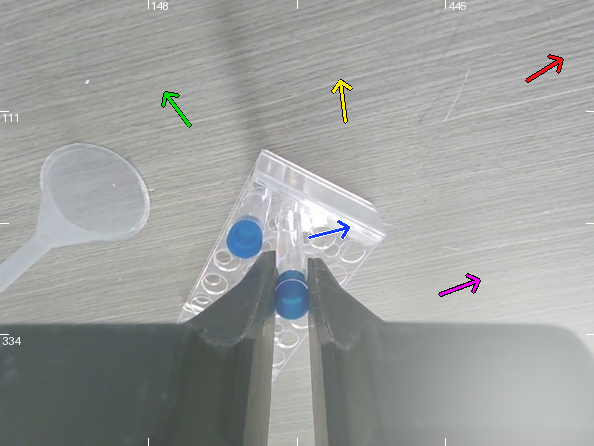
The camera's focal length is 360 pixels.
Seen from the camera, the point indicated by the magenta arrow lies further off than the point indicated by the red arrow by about 7 centimeters.
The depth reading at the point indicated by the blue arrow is 21 centimeters.
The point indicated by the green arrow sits 19 centimeters from the camera.
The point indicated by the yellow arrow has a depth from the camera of 19 centimeters.
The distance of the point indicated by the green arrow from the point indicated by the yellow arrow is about 9 centimeters.
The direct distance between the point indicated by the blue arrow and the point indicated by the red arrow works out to 14 centimeters.
